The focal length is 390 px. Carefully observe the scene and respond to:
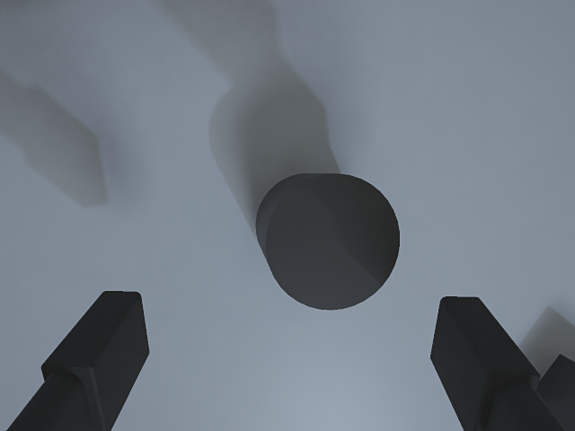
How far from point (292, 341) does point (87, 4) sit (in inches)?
5.95

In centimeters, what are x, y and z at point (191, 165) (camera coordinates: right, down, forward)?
(-3.7, -1.9, 15.2)

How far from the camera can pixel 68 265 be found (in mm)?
149

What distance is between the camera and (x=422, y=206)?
168 mm

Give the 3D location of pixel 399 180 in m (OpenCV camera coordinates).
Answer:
(0.047, -0.015, 0.165)

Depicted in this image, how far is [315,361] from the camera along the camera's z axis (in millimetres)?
168

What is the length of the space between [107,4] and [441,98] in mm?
135

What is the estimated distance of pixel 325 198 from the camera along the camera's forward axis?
0.389 feet

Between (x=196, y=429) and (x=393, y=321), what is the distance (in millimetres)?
96

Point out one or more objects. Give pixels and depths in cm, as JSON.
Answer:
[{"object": "cylinder", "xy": [328, 239], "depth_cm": 12.0}]

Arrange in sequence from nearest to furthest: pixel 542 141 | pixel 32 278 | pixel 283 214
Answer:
pixel 283 214
pixel 32 278
pixel 542 141

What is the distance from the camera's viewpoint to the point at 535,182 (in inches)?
6.89

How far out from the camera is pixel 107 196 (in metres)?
0.15

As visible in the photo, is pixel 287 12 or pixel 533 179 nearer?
pixel 287 12

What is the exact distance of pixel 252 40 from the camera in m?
0.15

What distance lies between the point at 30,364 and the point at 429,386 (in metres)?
0.17

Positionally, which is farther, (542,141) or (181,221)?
(542,141)

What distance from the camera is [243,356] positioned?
0.16 metres
